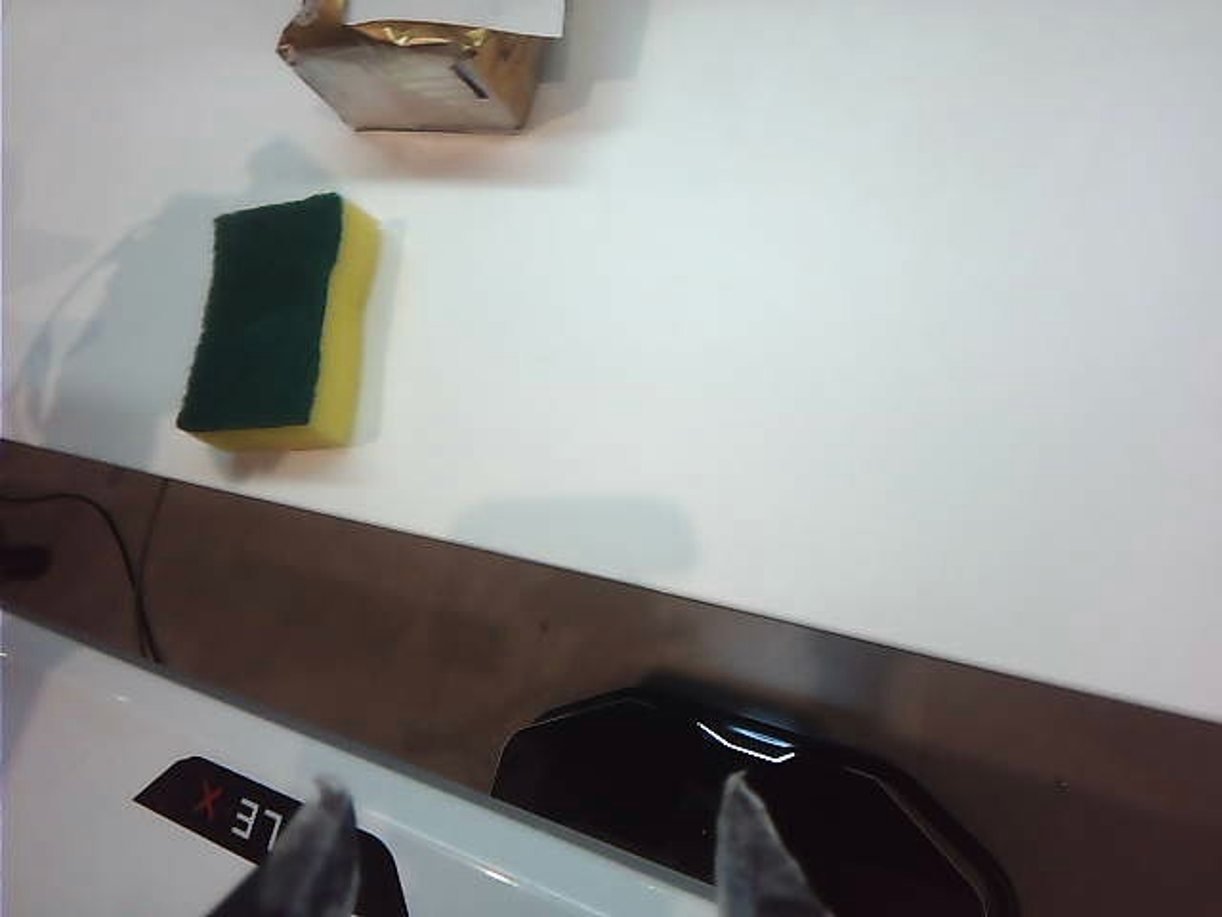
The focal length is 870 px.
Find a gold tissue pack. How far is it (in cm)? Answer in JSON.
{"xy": [388, 75], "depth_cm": 35.6}
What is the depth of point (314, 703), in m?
1.311
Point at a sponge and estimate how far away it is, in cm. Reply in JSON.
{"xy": [273, 383], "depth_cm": 35.5}
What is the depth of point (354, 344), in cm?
37.3
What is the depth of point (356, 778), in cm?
33.3
